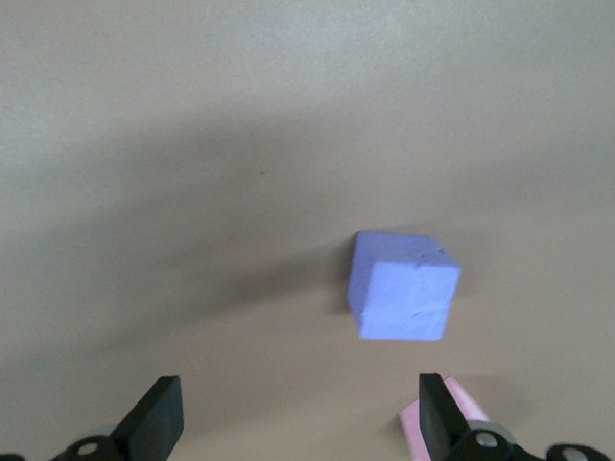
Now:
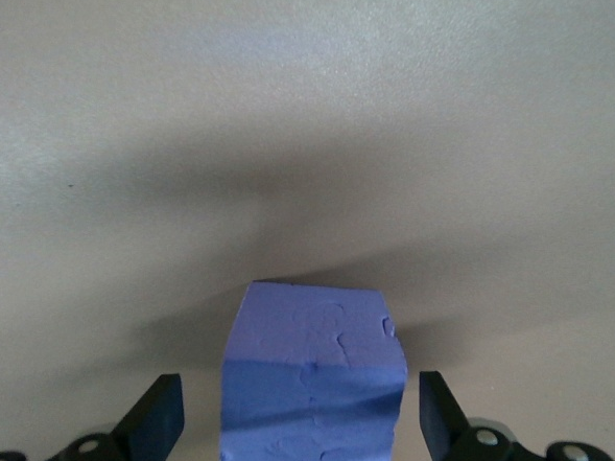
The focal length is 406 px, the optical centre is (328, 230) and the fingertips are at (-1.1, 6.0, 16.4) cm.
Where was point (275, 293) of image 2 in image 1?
[376, 237]
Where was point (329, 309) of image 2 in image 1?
[410, 244]
